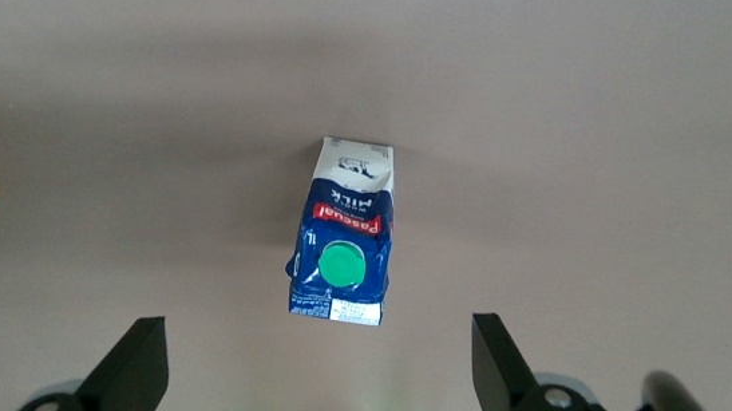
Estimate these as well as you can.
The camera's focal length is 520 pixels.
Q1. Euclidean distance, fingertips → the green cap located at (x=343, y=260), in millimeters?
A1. 213

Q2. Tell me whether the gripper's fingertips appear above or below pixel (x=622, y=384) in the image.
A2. above

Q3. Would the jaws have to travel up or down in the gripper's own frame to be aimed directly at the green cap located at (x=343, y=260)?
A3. down

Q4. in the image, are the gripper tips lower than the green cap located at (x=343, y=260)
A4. yes

